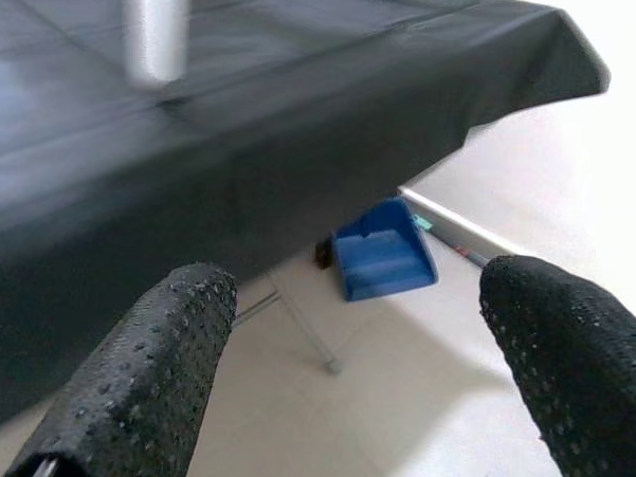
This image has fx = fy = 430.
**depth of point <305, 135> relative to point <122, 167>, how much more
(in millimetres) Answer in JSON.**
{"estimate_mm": 57}

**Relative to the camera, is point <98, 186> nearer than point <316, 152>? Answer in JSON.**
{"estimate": true}

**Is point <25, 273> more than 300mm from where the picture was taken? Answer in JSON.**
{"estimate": false}

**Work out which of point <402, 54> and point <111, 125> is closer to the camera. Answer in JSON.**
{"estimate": "point <111, 125>"}

